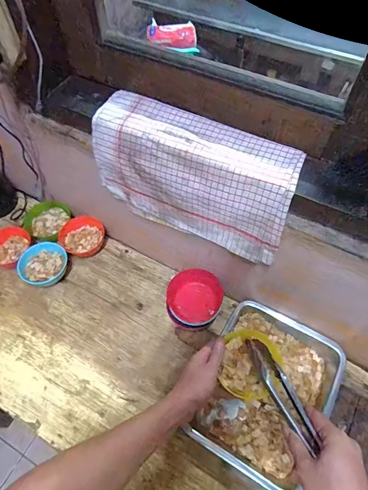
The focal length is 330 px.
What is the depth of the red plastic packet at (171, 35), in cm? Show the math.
Endpoints: (146, 32), (196, 37)
Actual span ≈ 21.1 cm
Span in pixels = √((196 - 146)² + (37 - 32)²) = 50 px
Distance = focal length × actual span / span in pixels = 330 × 21.1 / 50 = 139.3 cm
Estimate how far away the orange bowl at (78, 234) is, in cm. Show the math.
Endpoints: (58, 236), (105, 236)
Actual span ≈ 12.2 cm
Span in pixels = 105 - 58 = 47 px
Distance = focal length × actual span / span in pixels = 330 × 12.2 / 47 = 85.7 cm
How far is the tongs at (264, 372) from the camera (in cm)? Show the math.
Endpoints: (248, 339), (319, 454)
Actual span ≈ 20.3 cm
Span in pixels = √((319 - 248)² + (454 - 339)²) = 135 px
Distance = focal length × actual span / span in pixels = 330 × 20.3 / 135 = 49.6 cm
